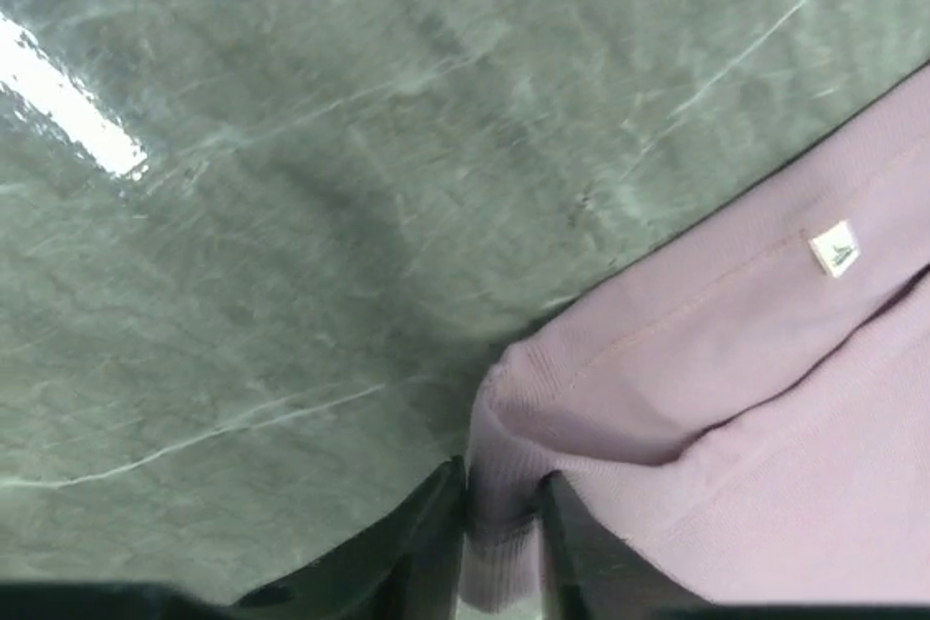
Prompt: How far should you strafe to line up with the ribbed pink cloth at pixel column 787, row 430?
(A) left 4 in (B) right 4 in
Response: (B)

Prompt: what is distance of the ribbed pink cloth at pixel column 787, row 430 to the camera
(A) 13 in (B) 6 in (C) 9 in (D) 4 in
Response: (C)

